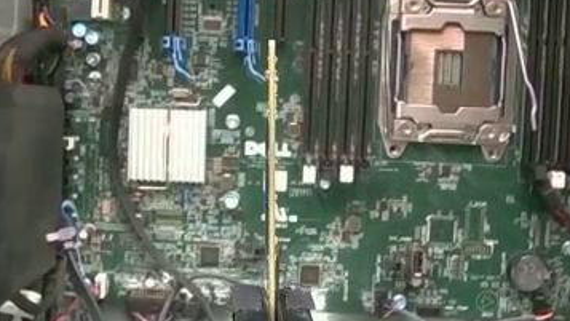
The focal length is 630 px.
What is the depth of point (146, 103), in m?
0.366
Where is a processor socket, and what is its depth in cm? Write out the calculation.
Position in the image: (447, 74)
Endpoints: (381, 65), (515, 71)
Span in the image = sqrt((515 - 381)^2 + (71 - 65)^2) = 134 px
Real span: about 7.6 cm
Depth = focal length * real span / span in the image = 630 * 7.6 / 134 = 35.7 cm
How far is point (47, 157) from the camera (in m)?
0.316
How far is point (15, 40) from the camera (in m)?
0.300
